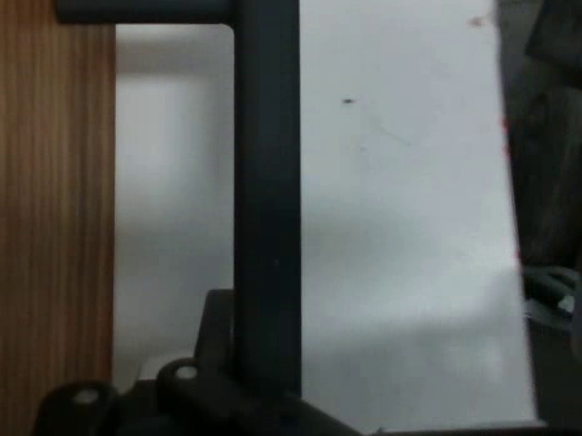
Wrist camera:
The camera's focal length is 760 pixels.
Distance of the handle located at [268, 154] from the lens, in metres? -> 0.150 metres
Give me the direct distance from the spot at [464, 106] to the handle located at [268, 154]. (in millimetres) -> 100 millimetres
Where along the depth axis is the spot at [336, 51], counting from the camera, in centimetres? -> 23.4 centimetres
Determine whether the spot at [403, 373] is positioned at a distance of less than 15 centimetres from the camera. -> no
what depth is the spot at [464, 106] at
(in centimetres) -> 23.0 centimetres
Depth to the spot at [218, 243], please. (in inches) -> 9.1 inches
